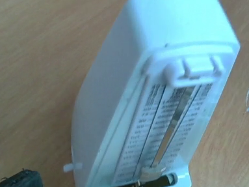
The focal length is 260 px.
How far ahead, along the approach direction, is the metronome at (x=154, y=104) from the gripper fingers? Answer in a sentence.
The approach depth from the fingertips to the metronome at (x=154, y=104) is about 2.0 cm.
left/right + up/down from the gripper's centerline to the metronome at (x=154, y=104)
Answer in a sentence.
The horizontal and vertical correction to target the metronome at (x=154, y=104) is 0.0 cm to the right and 2.4 cm up.
